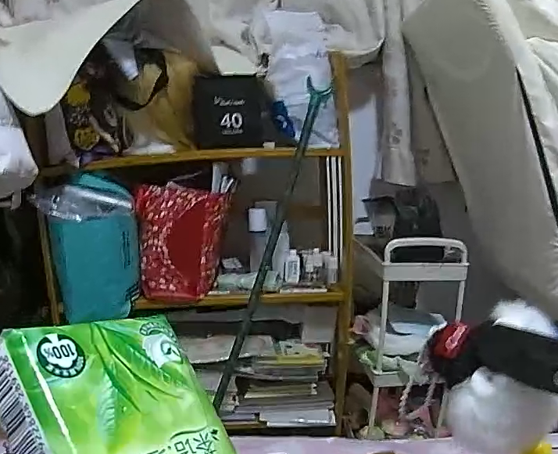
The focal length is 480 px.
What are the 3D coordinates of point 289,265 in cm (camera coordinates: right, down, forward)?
(2.5, 9.1, 116.2)

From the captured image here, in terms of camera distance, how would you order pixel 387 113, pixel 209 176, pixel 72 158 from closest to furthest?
1. pixel 72 158
2. pixel 209 176
3. pixel 387 113

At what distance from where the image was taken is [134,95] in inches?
38.55

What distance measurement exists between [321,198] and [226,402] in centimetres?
58.9

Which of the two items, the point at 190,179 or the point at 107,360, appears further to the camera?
the point at 190,179

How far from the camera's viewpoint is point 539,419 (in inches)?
6.03

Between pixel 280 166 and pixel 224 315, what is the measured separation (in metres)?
0.443

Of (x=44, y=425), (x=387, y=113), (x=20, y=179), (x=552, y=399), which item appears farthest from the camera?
(x=387, y=113)

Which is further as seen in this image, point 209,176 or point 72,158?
point 209,176

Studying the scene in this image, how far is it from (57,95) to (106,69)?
218 millimetres

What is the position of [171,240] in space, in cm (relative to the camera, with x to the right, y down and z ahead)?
(-23.1, 2.8, 102.7)

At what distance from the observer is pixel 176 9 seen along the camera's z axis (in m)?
0.966

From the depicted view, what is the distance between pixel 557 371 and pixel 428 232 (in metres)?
0.841

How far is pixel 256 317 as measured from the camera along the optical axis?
1143 mm

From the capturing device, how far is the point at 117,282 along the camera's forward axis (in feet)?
3.240

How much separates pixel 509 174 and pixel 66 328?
95.2 cm

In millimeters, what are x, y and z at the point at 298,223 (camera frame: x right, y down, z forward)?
(53, -10, 1297)

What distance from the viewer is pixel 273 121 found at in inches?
42.97

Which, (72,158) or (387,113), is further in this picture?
(387,113)

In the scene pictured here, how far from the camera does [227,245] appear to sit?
47.16 inches

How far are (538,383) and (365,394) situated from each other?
1078 millimetres

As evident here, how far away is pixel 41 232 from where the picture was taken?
953mm

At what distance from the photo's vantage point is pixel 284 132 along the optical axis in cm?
108.8
